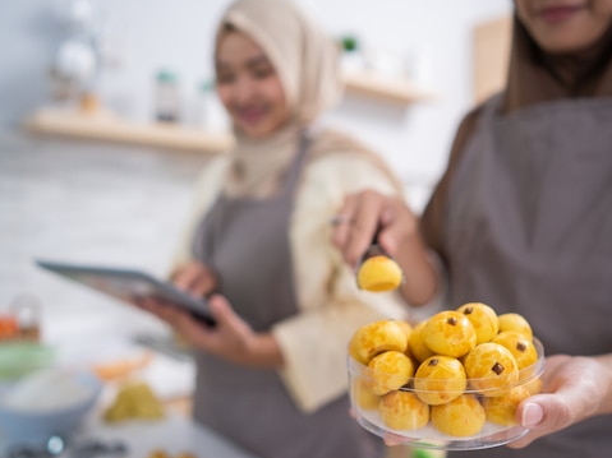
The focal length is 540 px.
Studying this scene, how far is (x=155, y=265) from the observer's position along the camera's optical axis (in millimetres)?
1906

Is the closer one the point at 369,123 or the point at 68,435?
the point at 68,435

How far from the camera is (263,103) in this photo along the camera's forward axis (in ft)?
3.36

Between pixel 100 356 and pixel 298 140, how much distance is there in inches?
37.9

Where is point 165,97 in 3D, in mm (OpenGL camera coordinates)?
(-449, 422, -1754)

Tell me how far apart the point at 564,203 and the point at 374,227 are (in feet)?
0.58

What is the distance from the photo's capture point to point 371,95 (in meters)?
2.29

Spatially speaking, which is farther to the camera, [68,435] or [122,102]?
[122,102]

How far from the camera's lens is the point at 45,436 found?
2.83ft

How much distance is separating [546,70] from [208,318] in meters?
0.64

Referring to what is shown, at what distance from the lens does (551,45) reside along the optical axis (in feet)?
1.55

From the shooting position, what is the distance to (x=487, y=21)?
2360 millimetres

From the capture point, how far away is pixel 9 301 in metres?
1.64

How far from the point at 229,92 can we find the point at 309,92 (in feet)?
0.53

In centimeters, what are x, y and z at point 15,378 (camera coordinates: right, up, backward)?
(-65, -34, -124)

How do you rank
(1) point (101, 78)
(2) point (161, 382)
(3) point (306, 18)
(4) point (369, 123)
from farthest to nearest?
(4) point (369, 123), (1) point (101, 78), (2) point (161, 382), (3) point (306, 18)

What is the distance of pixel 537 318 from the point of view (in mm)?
422

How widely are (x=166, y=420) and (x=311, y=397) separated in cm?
31

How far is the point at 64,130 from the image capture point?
5.26 ft

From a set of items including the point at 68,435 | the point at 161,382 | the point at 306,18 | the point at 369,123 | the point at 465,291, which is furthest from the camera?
the point at 369,123

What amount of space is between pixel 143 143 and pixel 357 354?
163 cm

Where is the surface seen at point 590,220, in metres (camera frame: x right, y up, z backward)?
(0.24, 0.01, -0.44)
